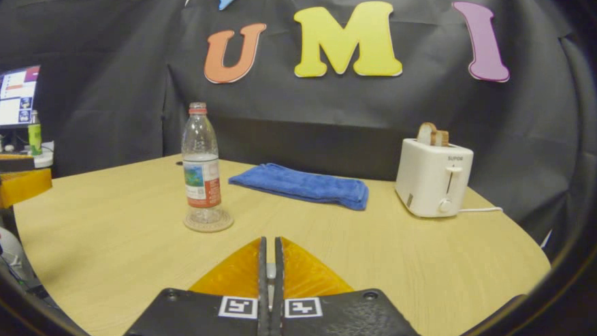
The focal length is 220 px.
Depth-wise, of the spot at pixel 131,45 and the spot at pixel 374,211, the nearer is the spot at pixel 374,211.
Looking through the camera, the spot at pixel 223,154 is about 33.1 inches away.
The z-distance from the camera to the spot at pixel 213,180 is 13.1 inches.
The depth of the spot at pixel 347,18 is 21.3 inches.
